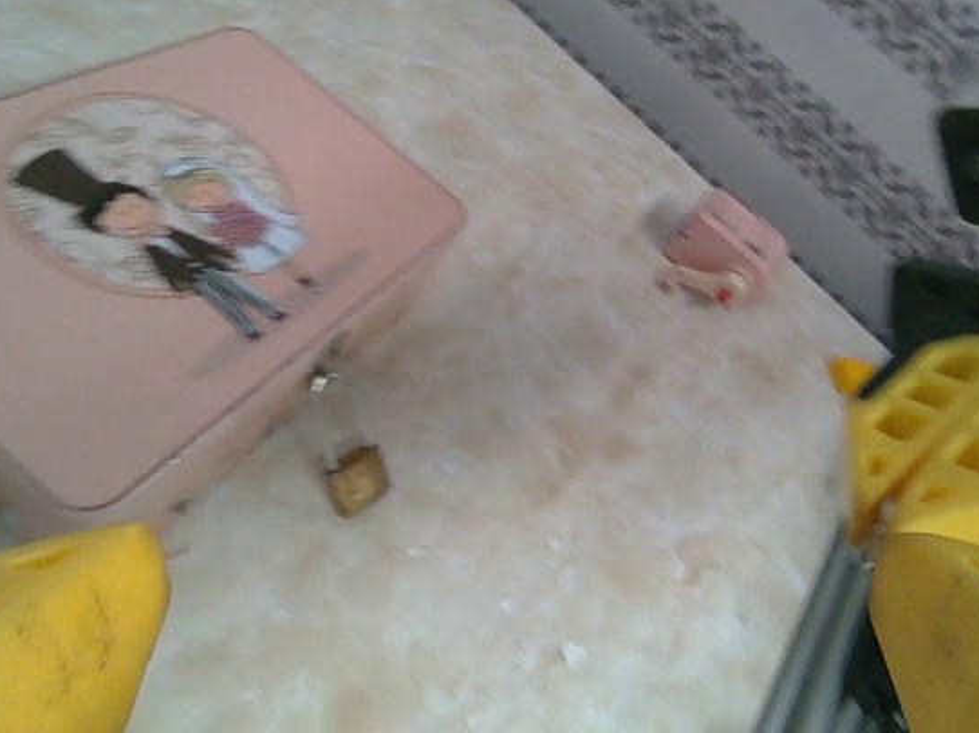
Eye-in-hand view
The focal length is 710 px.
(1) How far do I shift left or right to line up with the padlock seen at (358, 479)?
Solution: Left 3.1 inches.
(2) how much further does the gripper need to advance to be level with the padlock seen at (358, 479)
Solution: 8.0 inches.
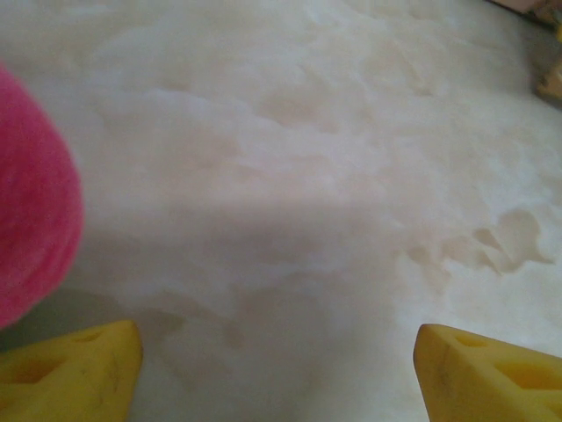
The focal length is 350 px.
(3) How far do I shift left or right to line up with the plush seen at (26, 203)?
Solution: Left 2.6 inches.
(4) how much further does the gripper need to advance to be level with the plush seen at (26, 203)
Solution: 0.5 inches.
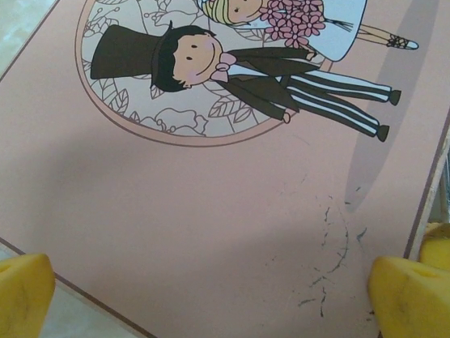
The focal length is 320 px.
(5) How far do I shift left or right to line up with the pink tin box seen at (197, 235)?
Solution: Left 0.2 inches.
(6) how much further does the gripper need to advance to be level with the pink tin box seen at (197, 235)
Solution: 0.7 inches.
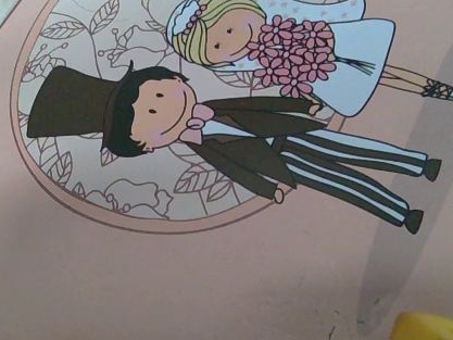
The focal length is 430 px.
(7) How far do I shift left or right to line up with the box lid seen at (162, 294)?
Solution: Left 0.3 inches.
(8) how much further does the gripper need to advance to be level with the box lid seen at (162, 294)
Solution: 3.5 inches.
